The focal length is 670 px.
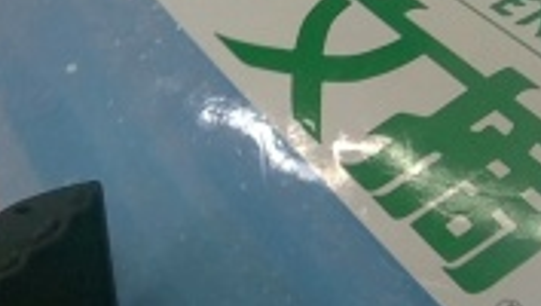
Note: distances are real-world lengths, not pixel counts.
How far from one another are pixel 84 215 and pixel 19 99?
0.147 ft

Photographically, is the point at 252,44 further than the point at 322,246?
Yes

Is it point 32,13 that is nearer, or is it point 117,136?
point 117,136

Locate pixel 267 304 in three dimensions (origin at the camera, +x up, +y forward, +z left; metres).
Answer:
(-0.020, 0.087, 0.000)

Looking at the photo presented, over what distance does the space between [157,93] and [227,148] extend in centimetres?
1.8

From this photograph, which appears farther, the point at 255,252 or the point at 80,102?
the point at 80,102

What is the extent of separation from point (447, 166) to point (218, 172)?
0.03 m

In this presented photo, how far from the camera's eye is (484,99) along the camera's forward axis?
0.310 ft

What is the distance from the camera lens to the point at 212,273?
91mm

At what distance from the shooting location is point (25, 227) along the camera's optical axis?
0.08 m

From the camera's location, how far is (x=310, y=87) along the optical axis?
0.10 meters

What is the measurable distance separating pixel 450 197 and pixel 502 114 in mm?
15

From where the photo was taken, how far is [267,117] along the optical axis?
0.335ft

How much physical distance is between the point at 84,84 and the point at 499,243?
0.242ft

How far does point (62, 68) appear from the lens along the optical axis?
0.12 meters

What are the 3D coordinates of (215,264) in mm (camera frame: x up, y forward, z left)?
(-15, 92, 7)

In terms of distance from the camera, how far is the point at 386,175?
0.09 metres

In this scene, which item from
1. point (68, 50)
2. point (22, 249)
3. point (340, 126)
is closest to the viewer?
point (22, 249)

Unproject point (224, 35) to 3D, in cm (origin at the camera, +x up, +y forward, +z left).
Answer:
(2.0, 11.7, 0.7)

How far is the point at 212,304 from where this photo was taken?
0.292 ft

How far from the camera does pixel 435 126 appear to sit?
0.09m

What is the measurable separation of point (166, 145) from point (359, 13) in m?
0.04

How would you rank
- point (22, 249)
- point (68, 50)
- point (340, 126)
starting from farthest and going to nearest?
point (68, 50) → point (340, 126) → point (22, 249)
